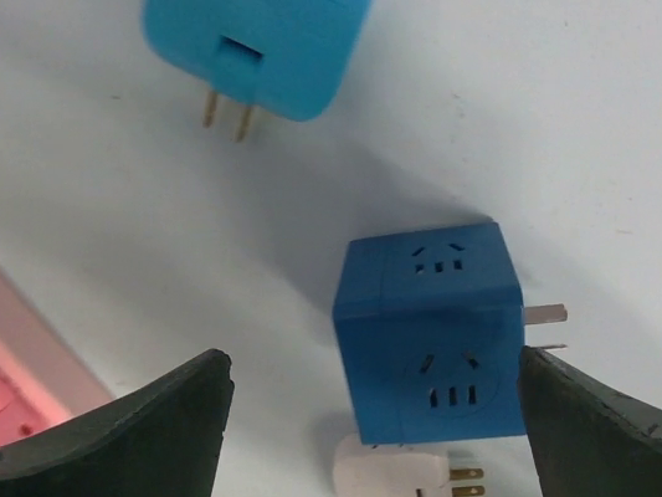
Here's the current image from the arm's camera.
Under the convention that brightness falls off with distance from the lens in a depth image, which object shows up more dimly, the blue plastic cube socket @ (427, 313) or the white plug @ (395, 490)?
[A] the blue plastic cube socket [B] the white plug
B
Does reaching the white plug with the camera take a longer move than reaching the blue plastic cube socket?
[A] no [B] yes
B
